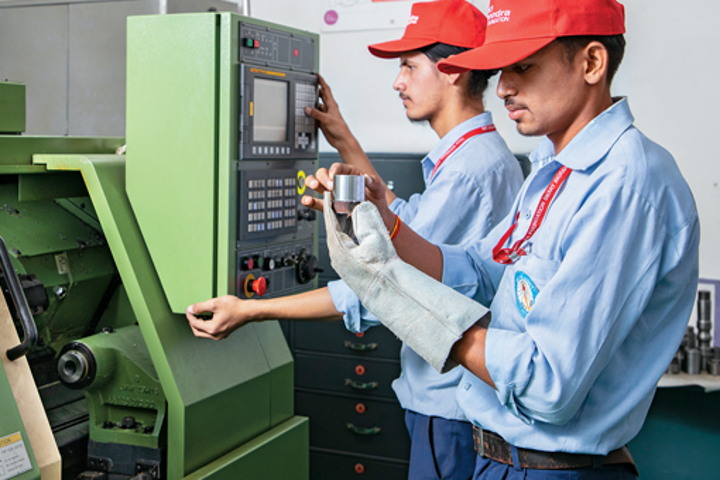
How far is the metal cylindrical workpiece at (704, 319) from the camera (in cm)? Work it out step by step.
Edge pixels: (704, 290), (704, 348)
Actual span: about 20.7 cm
Span in pixels = 348 - 290 = 58 px
Focal length: about 790 px
Depth = focal length * actual span / span in pixels = 790 * 20.7 / 58 = 281.9 cm
